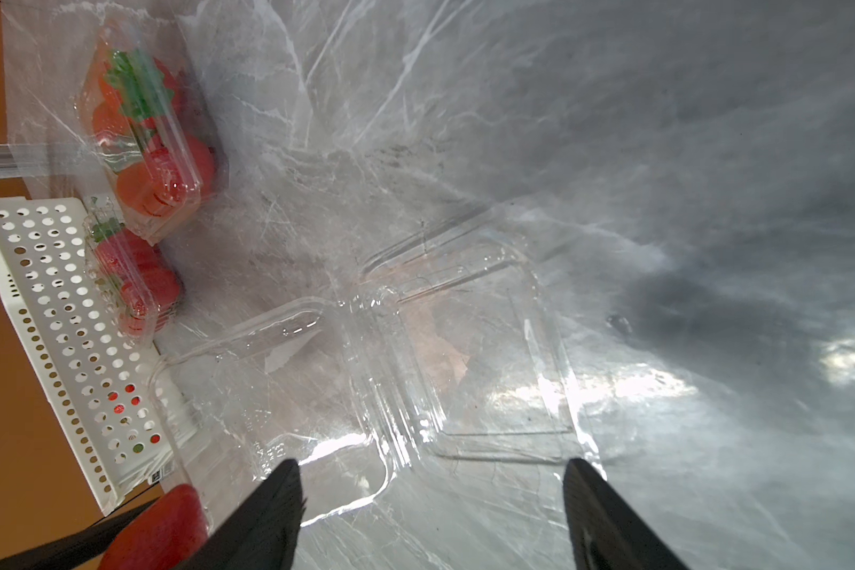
Q: The strawberry at (167, 533), left or right of the fingertips, and how much?
A: left 11.1 cm
Q: Is the container at (146, 124) leftwards compared to the claw? (Y/N)
A: Y
Q: Robot, how far forward along the approach axis is the container at (146, 124) from your fingertips?
A: 15.1 cm
Q: Please estimate how far the strawberry at (167, 533) lies ahead of the gripper tips along its pointing axis.
A: 2.5 cm
